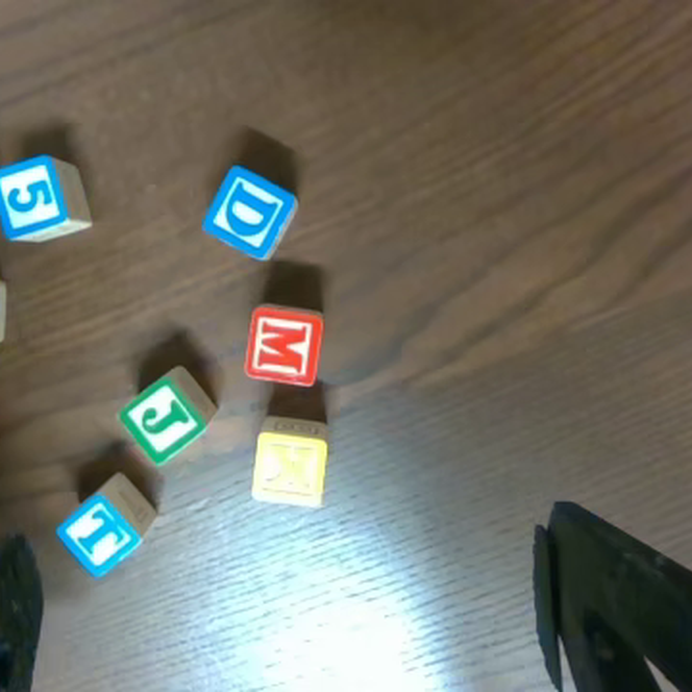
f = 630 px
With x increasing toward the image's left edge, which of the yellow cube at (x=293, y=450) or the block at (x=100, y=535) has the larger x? the block
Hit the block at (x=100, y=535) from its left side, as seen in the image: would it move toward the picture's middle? yes
